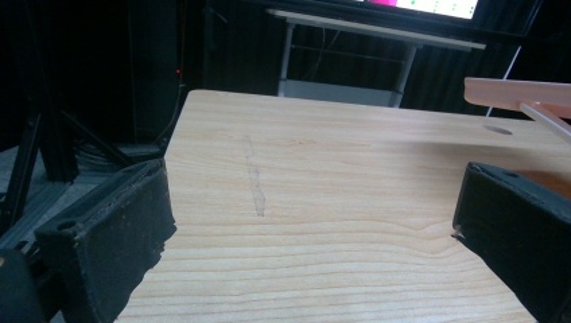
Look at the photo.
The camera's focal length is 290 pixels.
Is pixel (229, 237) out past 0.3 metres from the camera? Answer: no
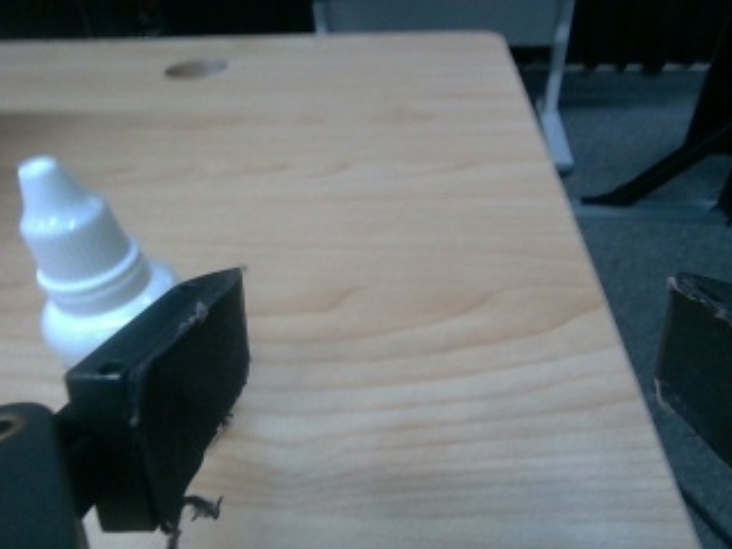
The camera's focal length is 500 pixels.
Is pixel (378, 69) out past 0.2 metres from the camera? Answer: yes
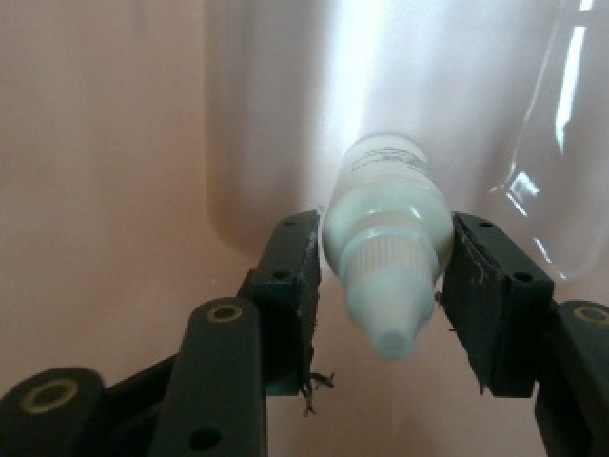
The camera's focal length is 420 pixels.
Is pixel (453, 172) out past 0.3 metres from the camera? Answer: no
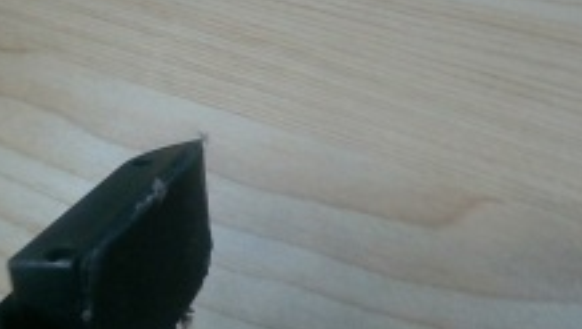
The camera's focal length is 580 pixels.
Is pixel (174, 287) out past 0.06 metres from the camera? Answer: yes
